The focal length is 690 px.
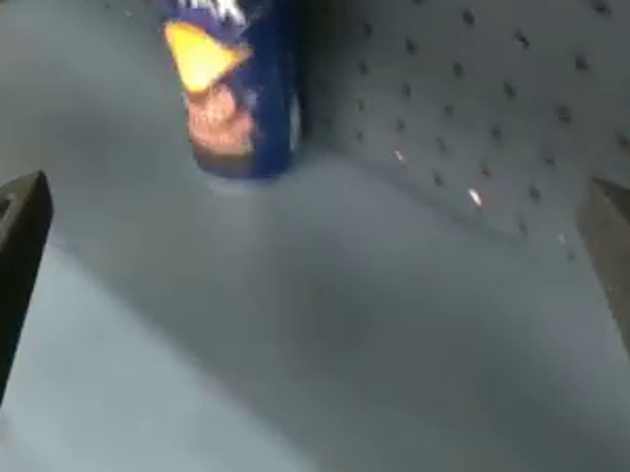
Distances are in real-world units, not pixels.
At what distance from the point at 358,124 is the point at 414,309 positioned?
4.26 inches

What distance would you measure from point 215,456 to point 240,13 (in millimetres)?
199

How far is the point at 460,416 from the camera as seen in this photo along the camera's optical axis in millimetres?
324

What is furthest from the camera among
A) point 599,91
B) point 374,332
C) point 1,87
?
point 1,87

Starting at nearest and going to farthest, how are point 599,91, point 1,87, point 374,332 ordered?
point 599,91
point 374,332
point 1,87

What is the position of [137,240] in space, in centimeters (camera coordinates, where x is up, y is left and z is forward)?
(-0.2, 10.1, 38.3)

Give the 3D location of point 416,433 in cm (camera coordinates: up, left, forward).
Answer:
(-9.0, -4.6, 31.9)

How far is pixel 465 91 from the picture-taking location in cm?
32.7

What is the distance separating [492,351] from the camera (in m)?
0.343

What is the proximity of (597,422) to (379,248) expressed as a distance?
13.4cm

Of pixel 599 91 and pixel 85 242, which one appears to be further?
pixel 85 242

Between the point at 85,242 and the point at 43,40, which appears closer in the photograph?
the point at 85,242

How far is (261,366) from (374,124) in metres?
0.144

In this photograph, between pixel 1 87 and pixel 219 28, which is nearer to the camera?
pixel 219 28

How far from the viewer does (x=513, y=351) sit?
1.125ft

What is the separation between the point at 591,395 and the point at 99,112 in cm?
33.1

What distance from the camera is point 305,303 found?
361 mm

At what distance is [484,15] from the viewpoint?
0.292m

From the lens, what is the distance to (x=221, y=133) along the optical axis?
0.355 meters

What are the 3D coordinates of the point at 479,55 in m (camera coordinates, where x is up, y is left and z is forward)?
(0.080, -0.073, 0.308)

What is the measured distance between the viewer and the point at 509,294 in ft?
1.183

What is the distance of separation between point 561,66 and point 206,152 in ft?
0.603

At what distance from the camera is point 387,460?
0.312 metres
